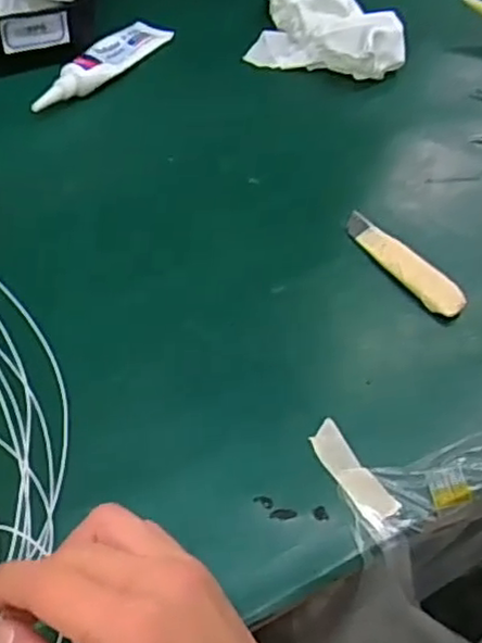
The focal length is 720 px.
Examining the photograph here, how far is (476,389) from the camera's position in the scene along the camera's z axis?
40.8 centimetres

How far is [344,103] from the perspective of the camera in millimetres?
572

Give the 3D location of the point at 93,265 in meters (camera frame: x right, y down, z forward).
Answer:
(-0.093, -0.035, 0.455)

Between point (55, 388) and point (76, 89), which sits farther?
point (76, 89)

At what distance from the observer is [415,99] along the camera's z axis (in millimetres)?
569

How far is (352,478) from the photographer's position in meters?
0.38

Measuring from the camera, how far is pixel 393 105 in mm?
566

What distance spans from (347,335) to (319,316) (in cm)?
2.1

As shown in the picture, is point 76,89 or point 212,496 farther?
point 76,89

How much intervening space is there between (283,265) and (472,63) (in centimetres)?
27.1

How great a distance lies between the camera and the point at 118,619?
0.23 m

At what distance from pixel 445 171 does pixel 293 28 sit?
17.2 centimetres

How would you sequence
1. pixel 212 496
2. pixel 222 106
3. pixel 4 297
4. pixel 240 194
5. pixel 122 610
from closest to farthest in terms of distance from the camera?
pixel 122 610
pixel 212 496
pixel 4 297
pixel 240 194
pixel 222 106

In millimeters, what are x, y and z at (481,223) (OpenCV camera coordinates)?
(162, -65, 493)

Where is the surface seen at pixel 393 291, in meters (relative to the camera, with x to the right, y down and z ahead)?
(0.095, -0.018, 0.453)

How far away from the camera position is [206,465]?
38.0 cm

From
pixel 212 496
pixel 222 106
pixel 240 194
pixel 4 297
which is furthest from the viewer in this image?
pixel 222 106

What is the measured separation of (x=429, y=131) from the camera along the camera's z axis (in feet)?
1.79

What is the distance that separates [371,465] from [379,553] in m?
0.05

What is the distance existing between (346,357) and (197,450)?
106 millimetres

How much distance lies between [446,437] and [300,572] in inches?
4.36

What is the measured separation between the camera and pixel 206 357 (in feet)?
1.36

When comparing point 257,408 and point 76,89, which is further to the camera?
point 76,89
